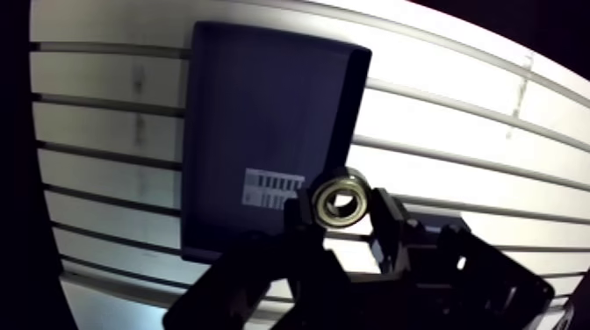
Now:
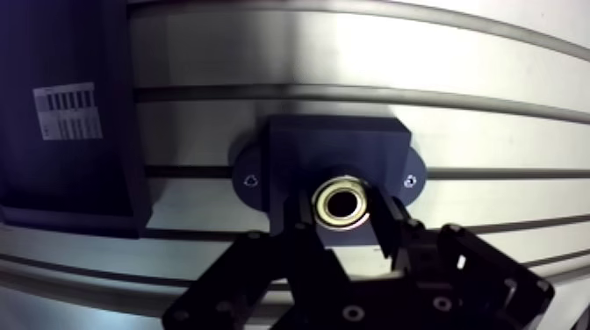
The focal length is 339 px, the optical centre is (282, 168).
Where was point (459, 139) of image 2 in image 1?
[488, 229]
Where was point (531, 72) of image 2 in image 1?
[535, 195]
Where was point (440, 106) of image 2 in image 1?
[483, 212]
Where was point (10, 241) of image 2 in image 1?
[149, 264]
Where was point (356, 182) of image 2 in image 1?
moved
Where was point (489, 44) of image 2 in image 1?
[517, 181]
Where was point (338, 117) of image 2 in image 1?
[436, 217]
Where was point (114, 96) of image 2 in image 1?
hidden
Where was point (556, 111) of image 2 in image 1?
[543, 214]
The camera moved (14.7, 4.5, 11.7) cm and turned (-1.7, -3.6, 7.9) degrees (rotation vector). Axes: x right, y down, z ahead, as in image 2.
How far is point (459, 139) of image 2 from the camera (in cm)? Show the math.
In image 1: (488, 229)
Lens distortion: too large to triangulate
Depth by eye: about 19.5 cm
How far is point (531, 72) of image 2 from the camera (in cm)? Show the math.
In image 1: (535, 195)
Lens distortion: too large to triangulate
Depth by eye: about 17.2 cm
